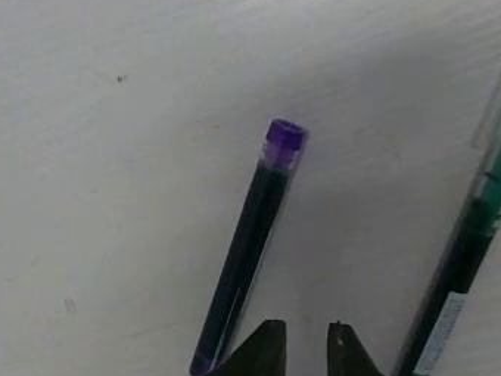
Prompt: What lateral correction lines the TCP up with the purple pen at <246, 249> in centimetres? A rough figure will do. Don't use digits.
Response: Two centimetres to the left

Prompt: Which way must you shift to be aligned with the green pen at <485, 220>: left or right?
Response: Right

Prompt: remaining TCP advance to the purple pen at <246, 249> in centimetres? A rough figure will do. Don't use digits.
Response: Three centimetres

